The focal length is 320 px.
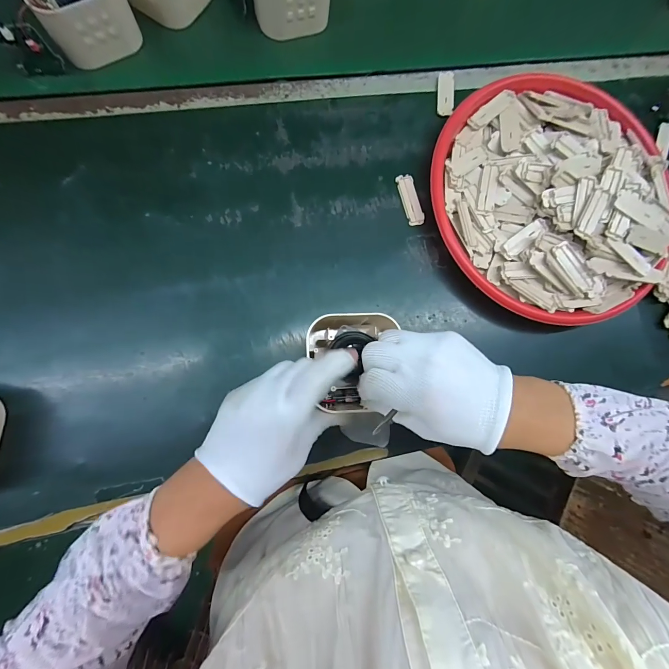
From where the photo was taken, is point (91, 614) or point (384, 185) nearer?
point (91, 614)

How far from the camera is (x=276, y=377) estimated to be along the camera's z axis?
0.257m

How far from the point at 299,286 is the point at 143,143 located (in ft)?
0.747

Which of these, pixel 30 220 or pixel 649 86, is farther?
pixel 649 86

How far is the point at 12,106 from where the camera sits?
1.091 feet

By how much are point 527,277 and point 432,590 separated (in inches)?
12.39

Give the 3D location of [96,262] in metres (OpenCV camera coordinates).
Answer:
(-0.240, -0.072, 0.323)

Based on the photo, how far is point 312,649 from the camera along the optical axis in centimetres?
17.6

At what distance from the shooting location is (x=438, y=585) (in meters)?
0.192

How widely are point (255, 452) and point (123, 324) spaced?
19.9 centimetres

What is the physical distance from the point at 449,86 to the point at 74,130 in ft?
1.405

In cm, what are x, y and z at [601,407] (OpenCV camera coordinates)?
(19.7, 5.4, 23.7)

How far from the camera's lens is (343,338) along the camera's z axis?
300 mm

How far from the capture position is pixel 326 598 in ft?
0.652

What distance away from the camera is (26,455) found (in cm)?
30.1

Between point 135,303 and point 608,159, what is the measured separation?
531 mm

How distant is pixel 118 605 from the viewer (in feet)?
0.741

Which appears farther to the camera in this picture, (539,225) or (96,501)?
(539,225)

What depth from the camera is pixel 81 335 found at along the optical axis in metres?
0.314

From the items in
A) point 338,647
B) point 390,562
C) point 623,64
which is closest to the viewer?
point 338,647

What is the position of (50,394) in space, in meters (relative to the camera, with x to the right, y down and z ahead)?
(-0.270, 0.057, 0.306)

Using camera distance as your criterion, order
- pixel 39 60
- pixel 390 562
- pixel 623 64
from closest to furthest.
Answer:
pixel 390 562
pixel 39 60
pixel 623 64

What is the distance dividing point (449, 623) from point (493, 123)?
0.468 meters
